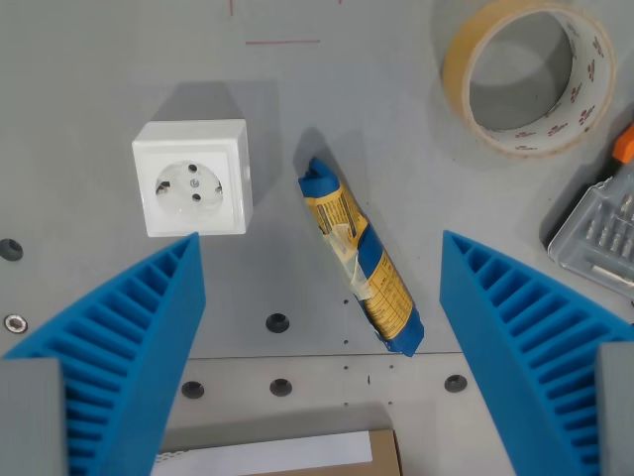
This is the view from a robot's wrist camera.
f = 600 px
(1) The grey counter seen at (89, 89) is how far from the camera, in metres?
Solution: 0.375 metres
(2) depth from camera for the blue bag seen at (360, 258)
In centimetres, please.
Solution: 39.6 centimetres
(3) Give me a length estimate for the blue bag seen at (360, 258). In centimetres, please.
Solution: 15.3 centimetres
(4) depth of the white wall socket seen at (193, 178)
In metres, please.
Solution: 0.370 metres
